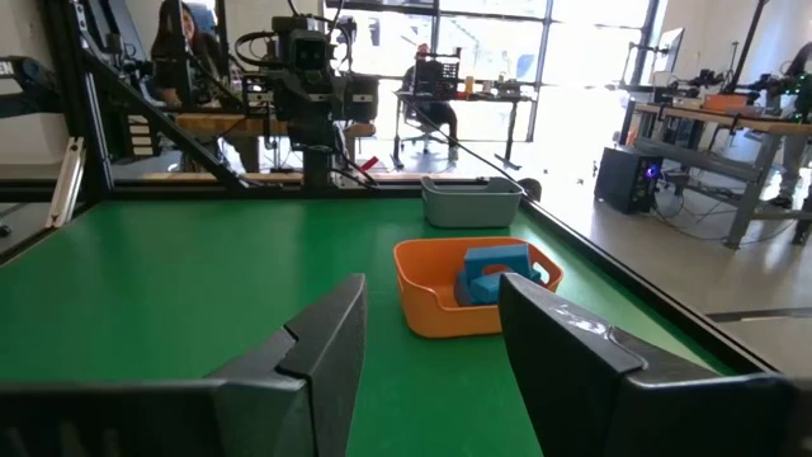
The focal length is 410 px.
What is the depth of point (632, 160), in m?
3.239
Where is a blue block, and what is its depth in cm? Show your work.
Location: (511, 255)
Endpoints: (464, 264), (529, 260)
Size in pixels = sqrt((529 - 464)**2 + (264 - 260)**2) = 65 px
Physical size ~ 6.0 cm
Depth = focal length * physical size / size in pixels = 410 * 6.0 / 65 = 37.8 cm
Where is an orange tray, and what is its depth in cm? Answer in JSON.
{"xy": [429, 259], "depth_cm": 44.0}
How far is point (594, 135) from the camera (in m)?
4.448
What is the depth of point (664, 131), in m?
3.487
